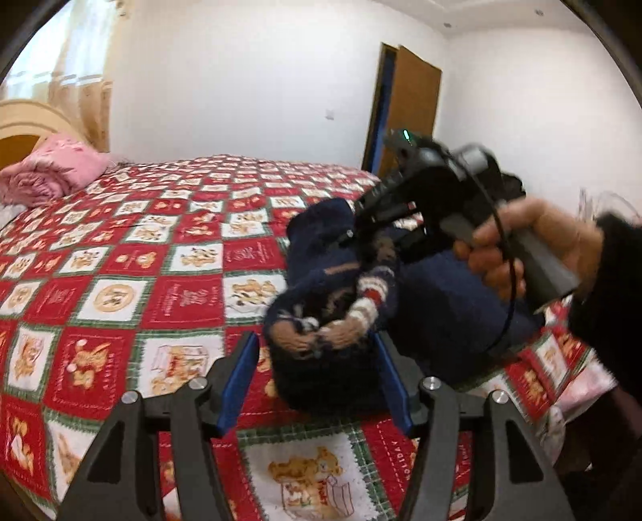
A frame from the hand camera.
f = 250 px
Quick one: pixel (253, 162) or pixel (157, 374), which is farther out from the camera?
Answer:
pixel (253, 162)
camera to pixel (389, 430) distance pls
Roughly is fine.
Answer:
about 6 inches
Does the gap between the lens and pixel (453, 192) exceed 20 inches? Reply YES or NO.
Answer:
NO
